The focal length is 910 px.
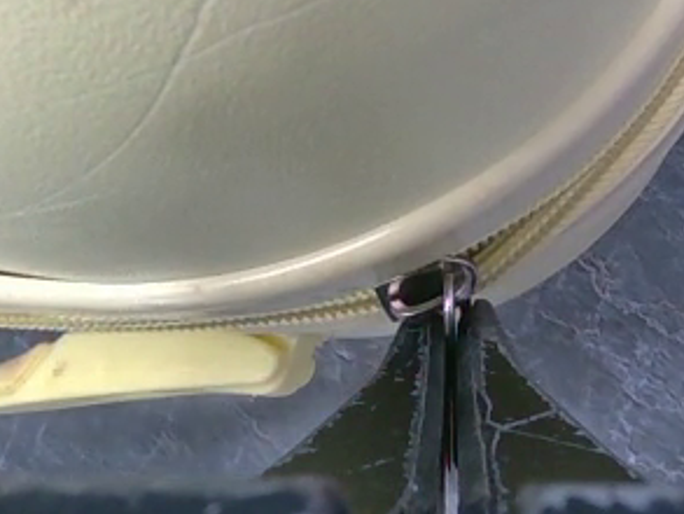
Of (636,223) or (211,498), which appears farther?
(636,223)

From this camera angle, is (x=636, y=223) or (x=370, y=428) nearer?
(x=370, y=428)

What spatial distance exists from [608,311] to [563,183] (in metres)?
0.13

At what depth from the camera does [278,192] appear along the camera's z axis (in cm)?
10.3

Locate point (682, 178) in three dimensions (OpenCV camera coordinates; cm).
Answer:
(9.3, -2.1, 23.7)

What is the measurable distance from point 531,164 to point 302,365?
0.293 feet

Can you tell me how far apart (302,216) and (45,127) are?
3.0cm

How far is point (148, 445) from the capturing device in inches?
10.72

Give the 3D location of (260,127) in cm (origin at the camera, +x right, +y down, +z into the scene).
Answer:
(-0.8, -1.3, 9.4)

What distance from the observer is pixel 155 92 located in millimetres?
89

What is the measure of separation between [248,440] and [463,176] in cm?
17.2

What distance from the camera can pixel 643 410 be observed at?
231 millimetres

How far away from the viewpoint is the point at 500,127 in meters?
0.10

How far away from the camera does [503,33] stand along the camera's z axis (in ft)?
0.30

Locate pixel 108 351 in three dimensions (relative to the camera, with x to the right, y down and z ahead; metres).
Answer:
(-0.046, 0.018, 0.190)

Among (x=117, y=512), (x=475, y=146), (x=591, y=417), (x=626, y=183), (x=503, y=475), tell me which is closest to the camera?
(x=117, y=512)

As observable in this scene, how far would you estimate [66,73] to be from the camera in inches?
3.39

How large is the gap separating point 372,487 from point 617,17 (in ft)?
0.19

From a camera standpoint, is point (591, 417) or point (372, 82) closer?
point (372, 82)

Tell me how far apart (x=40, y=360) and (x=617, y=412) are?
139 mm

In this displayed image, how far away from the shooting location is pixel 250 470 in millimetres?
262

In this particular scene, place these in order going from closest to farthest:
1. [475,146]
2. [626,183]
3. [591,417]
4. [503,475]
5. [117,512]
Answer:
1. [117,512]
2. [503,475]
3. [475,146]
4. [626,183]
5. [591,417]

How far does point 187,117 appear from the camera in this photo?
92mm
